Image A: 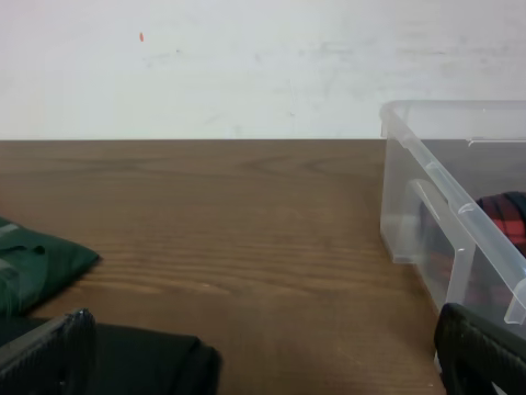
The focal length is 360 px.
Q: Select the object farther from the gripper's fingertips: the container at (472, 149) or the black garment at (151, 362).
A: container
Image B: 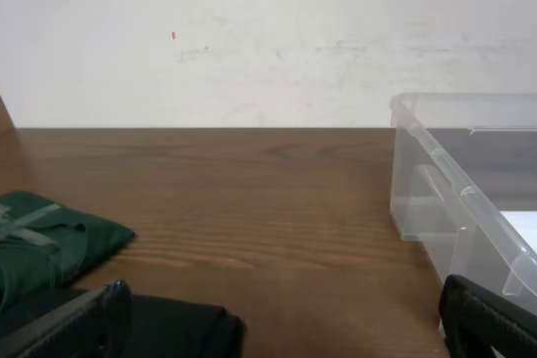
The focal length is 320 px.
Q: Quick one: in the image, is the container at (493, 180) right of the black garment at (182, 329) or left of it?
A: right
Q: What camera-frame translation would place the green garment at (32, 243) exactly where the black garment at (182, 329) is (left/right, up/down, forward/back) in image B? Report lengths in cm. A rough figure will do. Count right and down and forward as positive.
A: 16, 4, -8
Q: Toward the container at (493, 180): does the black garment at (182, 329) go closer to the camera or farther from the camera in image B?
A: farther
